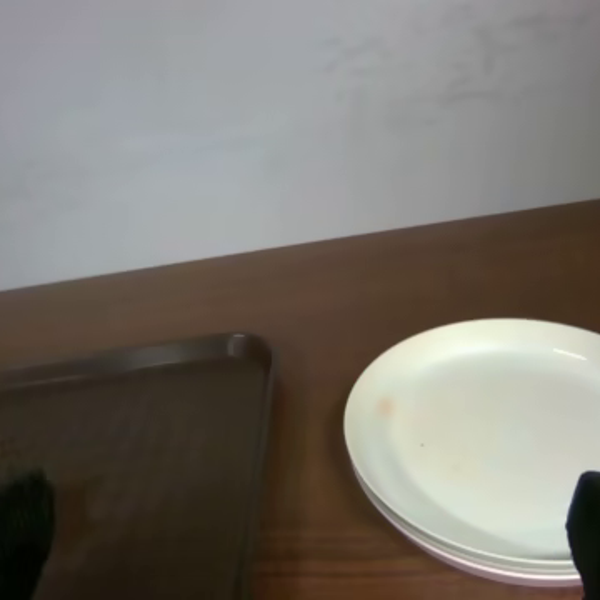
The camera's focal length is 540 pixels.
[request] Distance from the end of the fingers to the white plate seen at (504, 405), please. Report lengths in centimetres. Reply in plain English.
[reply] Straight-line range from the fingertips to the white plate seen at (504, 405): 26.6 centimetres.
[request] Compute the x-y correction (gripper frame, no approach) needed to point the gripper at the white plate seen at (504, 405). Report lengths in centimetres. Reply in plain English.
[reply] To center the white plate seen at (504, 405) on the tool axis, the gripper moves 11.8 centimetres to the right and 12.6 centimetres down.
